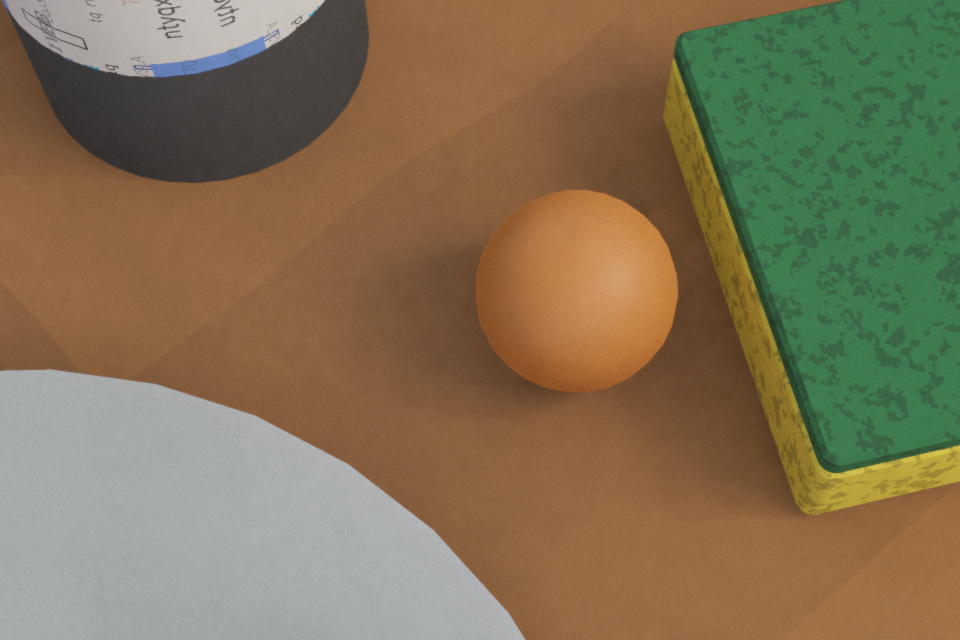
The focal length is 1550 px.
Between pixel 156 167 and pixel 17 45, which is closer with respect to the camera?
pixel 156 167

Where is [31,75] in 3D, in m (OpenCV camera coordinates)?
(-0.103, -0.056, 0.354)

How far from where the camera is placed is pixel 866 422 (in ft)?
0.923

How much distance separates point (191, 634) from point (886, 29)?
0.607 feet

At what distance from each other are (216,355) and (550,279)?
78 millimetres

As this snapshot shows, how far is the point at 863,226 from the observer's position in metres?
0.300

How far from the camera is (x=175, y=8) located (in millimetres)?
287

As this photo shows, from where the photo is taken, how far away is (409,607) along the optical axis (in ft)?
0.930

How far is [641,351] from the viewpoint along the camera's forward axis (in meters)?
0.294

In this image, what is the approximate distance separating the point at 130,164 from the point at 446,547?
116 millimetres

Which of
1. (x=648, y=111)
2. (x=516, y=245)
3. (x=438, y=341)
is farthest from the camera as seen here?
(x=648, y=111)

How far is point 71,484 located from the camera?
11.67 inches

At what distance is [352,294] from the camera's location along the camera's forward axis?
0.328 metres

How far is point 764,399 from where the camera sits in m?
0.311

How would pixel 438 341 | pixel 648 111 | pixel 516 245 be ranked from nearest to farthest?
pixel 516 245, pixel 438 341, pixel 648 111

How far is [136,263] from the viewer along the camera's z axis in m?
0.332

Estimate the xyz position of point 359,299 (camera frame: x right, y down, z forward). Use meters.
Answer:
(-0.026, -0.004, 0.327)

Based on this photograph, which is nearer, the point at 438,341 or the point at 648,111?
the point at 438,341

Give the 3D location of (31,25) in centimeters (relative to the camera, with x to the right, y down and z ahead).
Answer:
(-8.8, -5.8, 30.4)

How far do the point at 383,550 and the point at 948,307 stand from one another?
116 mm

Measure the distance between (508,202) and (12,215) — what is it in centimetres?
10.8

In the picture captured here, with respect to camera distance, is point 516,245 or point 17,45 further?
point 17,45

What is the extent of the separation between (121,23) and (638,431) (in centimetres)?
12.9
